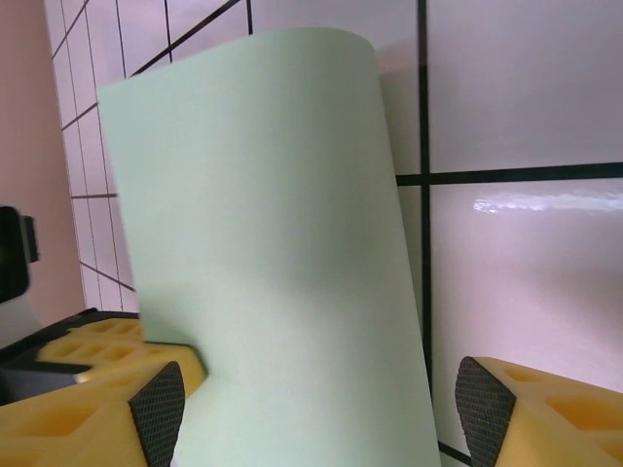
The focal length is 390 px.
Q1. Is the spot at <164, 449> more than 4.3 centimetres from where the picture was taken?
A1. Yes.

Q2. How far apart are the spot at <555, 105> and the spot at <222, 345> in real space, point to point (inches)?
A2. 5.1 inches.

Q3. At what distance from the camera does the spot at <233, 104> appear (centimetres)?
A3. 11.7 centimetres.

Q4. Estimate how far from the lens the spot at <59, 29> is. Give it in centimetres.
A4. 49.4 centimetres.

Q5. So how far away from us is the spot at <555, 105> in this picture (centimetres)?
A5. 10.3 centimetres.

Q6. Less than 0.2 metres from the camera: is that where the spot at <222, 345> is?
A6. Yes.

